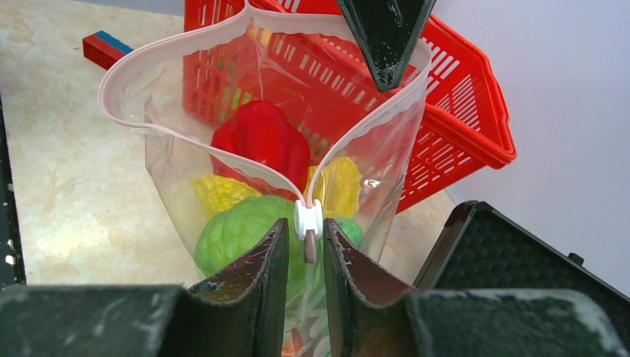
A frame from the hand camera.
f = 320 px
Which one is deeper in the image, the spot at [140, 239] or the spot at [522, 155]?
the spot at [522, 155]
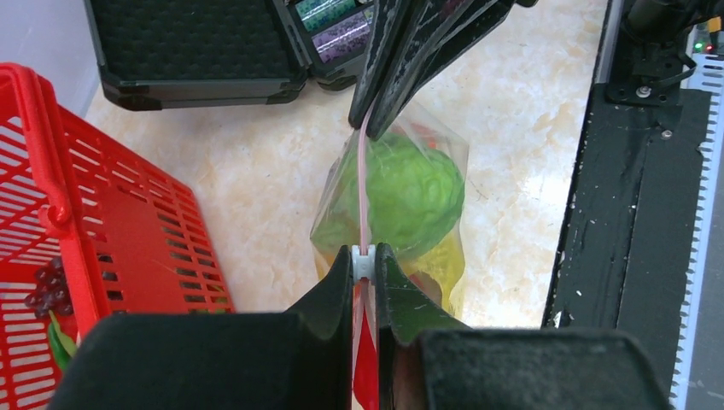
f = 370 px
Which one is deeper in the image, the spot at [111, 326] or the spot at [662, 183]?
the spot at [662, 183]
